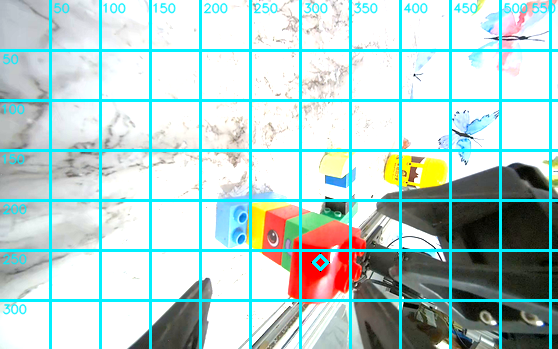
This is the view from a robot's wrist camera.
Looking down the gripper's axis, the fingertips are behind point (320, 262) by 1.0 cm.
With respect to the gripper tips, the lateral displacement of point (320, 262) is 2.0 cm to the right.
